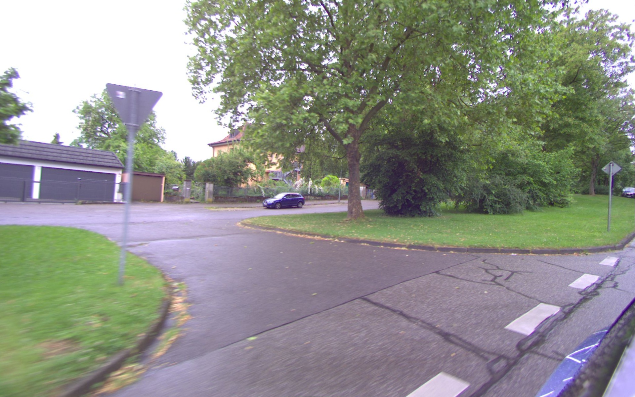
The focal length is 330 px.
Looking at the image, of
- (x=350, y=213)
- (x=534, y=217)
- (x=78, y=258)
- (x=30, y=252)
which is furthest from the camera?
(x=534, y=217)

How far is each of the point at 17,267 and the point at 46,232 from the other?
5.94 meters

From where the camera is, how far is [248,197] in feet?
109

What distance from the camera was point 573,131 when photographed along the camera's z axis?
2923cm

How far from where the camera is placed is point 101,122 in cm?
4963

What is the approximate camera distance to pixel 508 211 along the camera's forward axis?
70.5 ft

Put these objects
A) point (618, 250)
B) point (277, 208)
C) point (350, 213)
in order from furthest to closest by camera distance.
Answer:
point (277, 208) → point (350, 213) → point (618, 250)

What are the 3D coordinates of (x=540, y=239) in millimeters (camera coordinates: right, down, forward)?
(6776, 1277, 9800)

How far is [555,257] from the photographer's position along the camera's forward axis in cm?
815

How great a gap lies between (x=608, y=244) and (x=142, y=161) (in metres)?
40.8

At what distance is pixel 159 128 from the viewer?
178 ft

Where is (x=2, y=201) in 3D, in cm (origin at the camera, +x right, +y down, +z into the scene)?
(-2052, 46, 2167)

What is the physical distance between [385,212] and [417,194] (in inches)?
100

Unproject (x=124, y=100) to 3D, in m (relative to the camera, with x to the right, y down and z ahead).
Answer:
(-2.90, -1.40, 5.04)

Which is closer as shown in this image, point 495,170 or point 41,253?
point 41,253

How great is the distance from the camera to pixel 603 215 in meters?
20.8

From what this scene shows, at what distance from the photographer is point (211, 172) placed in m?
30.4

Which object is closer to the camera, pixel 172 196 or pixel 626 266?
pixel 626 266

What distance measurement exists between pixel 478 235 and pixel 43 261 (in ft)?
37.0

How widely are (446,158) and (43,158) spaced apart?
2914 cm

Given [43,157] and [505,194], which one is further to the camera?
[43,157]

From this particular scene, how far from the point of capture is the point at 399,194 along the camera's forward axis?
59.3 ft

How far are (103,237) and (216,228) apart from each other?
16.5ft
